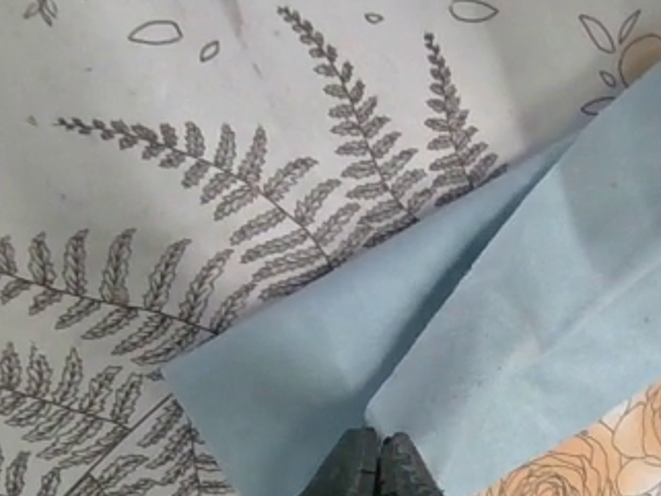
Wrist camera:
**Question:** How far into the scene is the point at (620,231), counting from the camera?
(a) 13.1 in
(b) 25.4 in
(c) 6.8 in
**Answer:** (c) 6.8 in

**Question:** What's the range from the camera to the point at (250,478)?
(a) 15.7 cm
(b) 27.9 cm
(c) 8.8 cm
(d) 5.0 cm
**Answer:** (a) 15.7 cm

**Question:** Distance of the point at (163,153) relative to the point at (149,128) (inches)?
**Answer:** 0.2 in

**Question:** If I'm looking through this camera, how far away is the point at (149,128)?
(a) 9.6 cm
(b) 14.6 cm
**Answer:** (b) 14.6 cm

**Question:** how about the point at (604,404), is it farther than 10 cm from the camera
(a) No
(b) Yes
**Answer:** (b) Yes

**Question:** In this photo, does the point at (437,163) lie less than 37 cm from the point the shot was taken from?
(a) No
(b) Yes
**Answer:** (b) Yes

